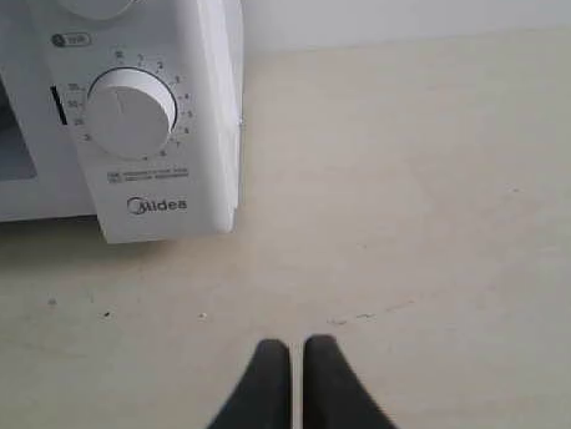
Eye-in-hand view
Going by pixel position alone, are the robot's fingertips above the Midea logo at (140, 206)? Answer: No.
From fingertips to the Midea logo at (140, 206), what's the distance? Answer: Approximately 26.7 centimetres.
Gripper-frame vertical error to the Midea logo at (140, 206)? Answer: Down by 4.9 centimetres.
